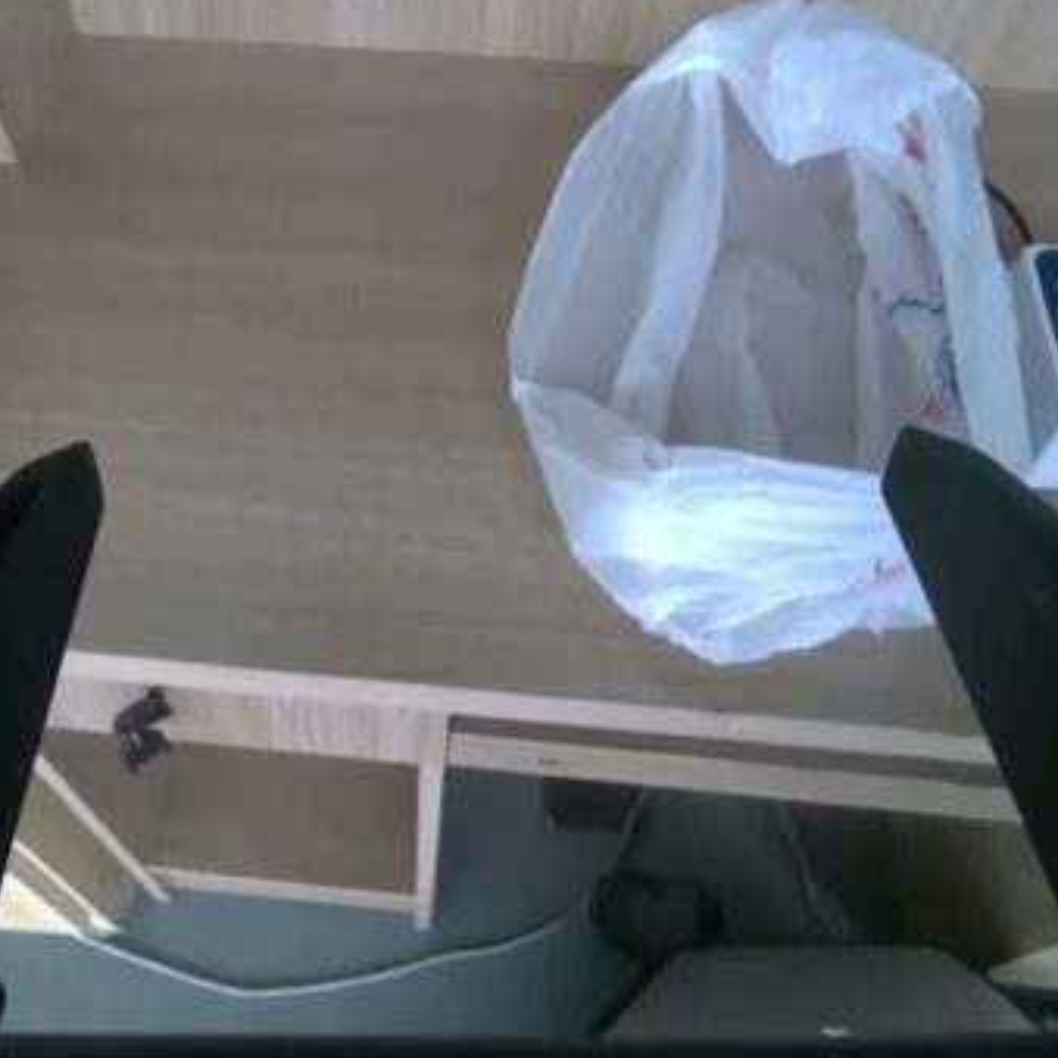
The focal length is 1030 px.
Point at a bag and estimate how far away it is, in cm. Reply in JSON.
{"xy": [763, 319], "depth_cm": 55.6}
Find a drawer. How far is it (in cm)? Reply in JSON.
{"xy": [319, 728], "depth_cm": 54.4}
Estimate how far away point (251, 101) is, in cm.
67.8
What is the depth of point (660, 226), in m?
0.544
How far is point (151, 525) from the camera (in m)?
0.495
